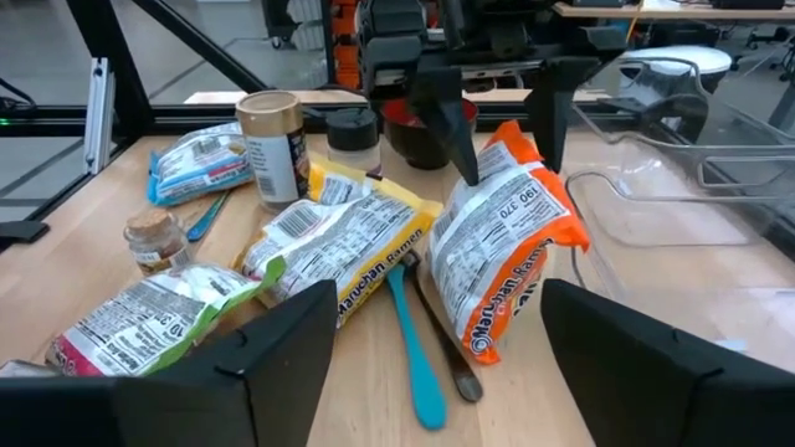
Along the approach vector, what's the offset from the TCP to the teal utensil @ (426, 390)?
about 10.4 centimetres
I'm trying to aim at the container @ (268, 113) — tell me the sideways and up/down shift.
left 12.7 centimetres / up 2.4 centimetres
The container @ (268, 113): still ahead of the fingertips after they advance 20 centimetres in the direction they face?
yes
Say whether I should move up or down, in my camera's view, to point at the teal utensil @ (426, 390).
down
